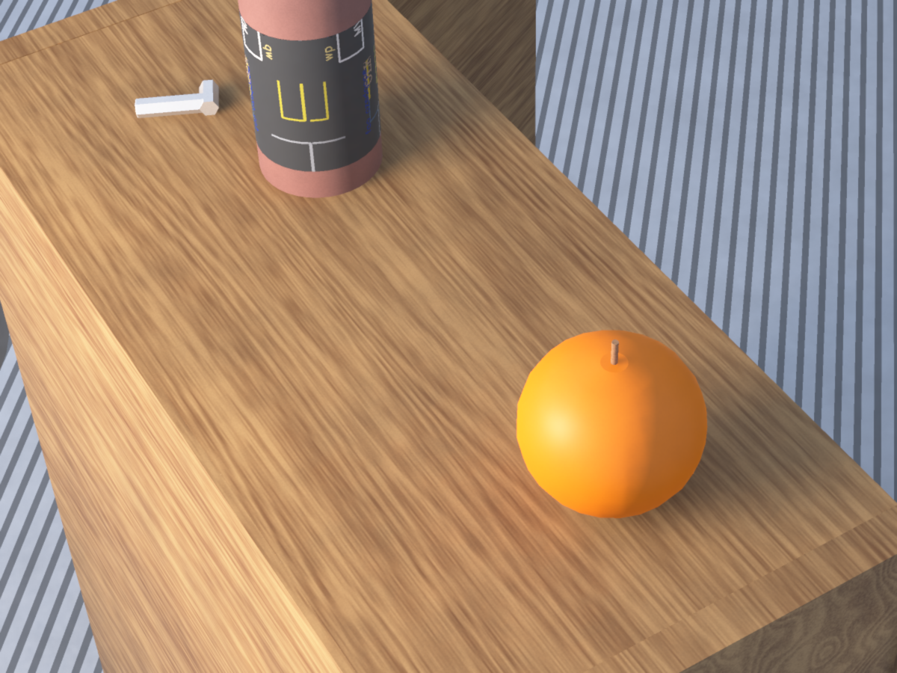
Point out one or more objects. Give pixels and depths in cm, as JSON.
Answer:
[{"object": "hex key", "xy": [181, 102], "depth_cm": 86.4}]

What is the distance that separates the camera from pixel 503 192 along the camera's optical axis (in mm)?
824

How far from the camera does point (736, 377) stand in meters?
0.741

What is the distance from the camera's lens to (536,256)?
0.794 metres

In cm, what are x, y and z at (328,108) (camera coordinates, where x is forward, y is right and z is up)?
(79.1, -5.1, 9.6)

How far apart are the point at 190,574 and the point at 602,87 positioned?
131.2 cm

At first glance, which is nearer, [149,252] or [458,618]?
[458,618]

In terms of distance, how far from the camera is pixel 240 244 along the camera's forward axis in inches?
31.70

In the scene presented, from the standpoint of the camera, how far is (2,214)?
89.1cm

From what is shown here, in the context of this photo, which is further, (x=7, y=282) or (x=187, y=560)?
(x=7, y=282)

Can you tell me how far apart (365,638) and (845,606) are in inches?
6.88

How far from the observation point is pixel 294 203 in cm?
82.3

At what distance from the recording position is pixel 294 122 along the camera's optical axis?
796 millimetres

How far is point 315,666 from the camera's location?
0.682 meters

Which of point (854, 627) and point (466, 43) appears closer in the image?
point (854, 627)

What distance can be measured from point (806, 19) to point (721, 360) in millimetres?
1459

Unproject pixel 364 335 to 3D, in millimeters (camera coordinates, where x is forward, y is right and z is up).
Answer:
(764, -34, 0)

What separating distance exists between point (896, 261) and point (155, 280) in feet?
3.920
